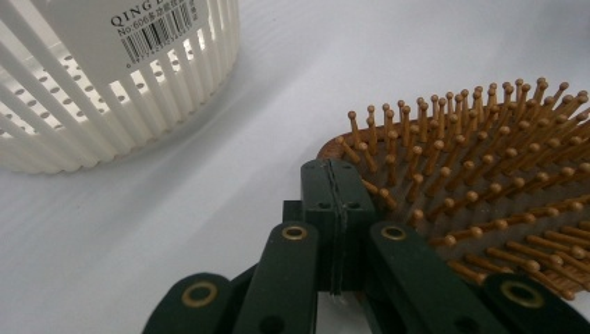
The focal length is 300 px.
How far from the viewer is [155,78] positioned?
11.6 centimetres

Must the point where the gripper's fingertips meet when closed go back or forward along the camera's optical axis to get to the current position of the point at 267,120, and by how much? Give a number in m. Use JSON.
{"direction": "forward", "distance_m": 0.042}

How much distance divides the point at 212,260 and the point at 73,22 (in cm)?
8.9

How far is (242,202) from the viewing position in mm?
131

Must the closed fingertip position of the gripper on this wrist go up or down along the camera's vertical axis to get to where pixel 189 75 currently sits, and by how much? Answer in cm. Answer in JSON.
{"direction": "up", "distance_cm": 4.7}

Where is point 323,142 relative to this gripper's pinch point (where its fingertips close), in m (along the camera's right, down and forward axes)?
(0.004, -0.020, 0.036)

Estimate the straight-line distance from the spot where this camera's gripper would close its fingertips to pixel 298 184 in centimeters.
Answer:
2.5

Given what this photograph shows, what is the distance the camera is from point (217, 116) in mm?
156

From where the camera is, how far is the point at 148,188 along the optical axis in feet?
0.44

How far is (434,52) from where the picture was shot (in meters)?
0.19

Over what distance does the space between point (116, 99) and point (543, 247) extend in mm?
149

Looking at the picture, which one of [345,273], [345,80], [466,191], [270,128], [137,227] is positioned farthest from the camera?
[345,80]

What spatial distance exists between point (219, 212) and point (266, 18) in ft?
0.45

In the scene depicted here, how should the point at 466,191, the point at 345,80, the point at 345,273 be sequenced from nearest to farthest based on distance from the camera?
1. the point at 345,273
2. the point at 466,191
3. the point at 345,80

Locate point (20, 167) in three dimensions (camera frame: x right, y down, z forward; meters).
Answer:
(-0.114, 0.000, 0.124)

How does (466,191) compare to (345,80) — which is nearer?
(466,191)

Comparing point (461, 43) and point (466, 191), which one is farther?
point (461, 43)

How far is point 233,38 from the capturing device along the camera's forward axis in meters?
0.15

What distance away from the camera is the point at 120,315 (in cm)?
10.7

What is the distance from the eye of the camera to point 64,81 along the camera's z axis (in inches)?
3.72

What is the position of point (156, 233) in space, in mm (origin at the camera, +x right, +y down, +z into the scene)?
(-57, 27, 123)

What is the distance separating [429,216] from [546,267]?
0.114 feet

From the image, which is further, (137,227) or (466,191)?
(137,227)

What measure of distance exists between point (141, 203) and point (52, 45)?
6.7 cm

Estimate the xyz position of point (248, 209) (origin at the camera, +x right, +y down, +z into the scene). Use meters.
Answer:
(-0.020, 0.018, 0.130)

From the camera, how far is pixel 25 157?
4.57 inches

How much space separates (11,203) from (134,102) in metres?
0.07
